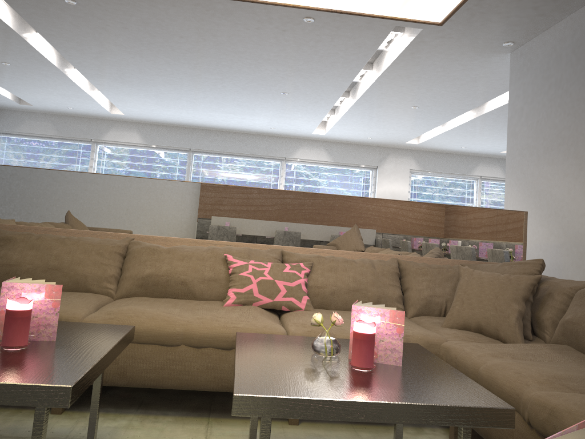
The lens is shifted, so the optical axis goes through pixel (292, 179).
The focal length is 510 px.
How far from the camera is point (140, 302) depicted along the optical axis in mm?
2328

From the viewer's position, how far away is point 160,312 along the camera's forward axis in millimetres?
2071

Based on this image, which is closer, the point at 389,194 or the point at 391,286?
the point at 391,286

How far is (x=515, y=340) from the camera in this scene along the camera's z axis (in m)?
2.10

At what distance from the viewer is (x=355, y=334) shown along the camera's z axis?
1.42 meters

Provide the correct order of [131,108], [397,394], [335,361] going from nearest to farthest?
[397,394] < [335,361] < [131,108]

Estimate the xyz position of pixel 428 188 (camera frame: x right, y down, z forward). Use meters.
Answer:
(2.65, 0.17, 9.88)

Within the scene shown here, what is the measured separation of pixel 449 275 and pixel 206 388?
140 centimetres

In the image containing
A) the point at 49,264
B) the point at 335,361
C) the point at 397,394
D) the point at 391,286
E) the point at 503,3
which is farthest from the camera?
the point at 503,3

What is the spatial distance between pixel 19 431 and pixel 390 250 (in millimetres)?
1992

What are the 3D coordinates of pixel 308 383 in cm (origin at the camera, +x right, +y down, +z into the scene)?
(4, 50, 124)

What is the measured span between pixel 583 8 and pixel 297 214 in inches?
99.3

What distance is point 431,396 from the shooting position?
121cm

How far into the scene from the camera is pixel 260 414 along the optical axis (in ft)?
3.66

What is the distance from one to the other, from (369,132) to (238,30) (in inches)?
172

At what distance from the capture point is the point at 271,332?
2008 millimetres

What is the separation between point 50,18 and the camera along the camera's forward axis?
4.57 meters

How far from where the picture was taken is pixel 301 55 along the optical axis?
499cm

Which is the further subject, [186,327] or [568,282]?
[568,282]

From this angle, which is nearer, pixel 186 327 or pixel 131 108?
pixel 186 327

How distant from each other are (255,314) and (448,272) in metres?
1.10

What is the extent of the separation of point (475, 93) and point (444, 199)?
442cm

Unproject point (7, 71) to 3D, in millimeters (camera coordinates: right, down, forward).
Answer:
(-3665, -1389, 6500)
